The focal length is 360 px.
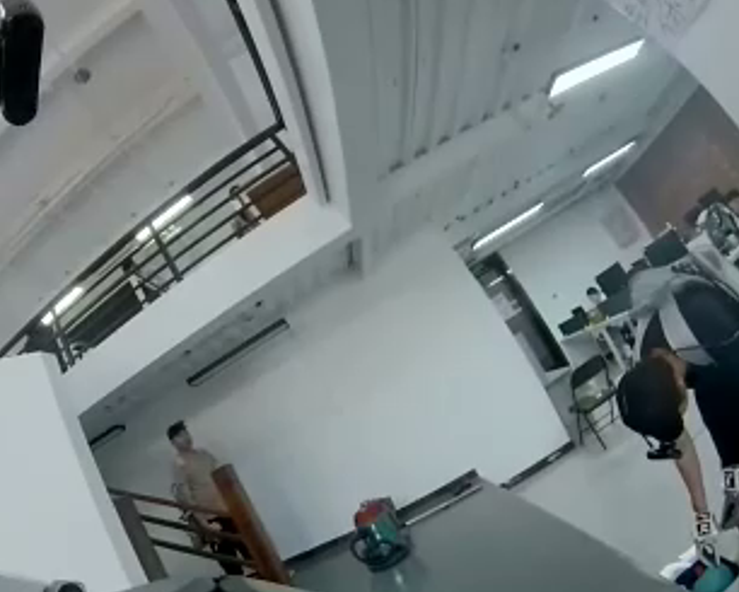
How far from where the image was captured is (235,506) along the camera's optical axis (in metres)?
2.252

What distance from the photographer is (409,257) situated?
4.272 metres

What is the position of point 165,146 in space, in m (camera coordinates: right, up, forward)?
(-2.812, 2.424, 4.965)

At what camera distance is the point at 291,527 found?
315.5cm

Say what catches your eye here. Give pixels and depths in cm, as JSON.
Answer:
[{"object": "balcony railing", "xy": [172, 233], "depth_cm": 332.9}]

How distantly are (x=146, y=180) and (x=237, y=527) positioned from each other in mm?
5057

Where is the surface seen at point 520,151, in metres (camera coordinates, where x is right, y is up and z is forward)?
(1.757, 1.660, 4.439)

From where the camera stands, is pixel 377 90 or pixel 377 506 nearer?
pixel 377 90

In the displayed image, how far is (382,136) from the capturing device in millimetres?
2736

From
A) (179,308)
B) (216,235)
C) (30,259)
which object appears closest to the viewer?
(179,308)

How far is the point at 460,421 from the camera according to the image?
368.0 centimetres

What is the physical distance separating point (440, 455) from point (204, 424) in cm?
249.2

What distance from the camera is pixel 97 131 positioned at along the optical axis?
4.038m

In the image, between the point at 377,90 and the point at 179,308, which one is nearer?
the point at 377,90

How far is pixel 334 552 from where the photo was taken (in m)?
3.061

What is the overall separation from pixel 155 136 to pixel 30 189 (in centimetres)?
199.0

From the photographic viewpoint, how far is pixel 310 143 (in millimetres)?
2384

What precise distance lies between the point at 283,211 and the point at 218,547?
2900 millimetres
